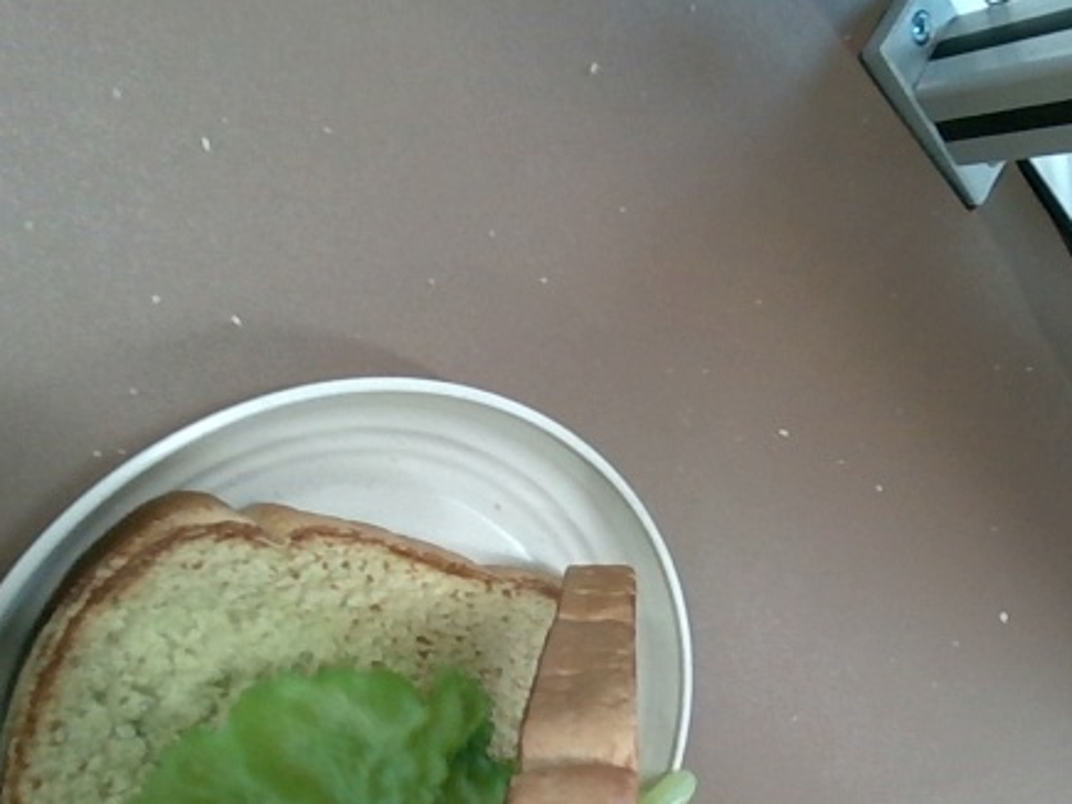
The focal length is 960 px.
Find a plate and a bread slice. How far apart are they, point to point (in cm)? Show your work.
Plate: pixel (466, 472), depth ≈ 26.3 cm
Bread slice: pixel (205, 598), depth ≈ 21.5 cm
Difference in the image plane ≈ 6.0 cm
Depth difference = 26.3 − 21.5 = 4.8 cm
Total distance = √(difference in the image plane² + depth difference²) = √(6.0² + 4.8²) = 7.7 cm
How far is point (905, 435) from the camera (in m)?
0.39
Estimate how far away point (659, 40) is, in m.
0.28
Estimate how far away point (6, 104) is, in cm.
19.7
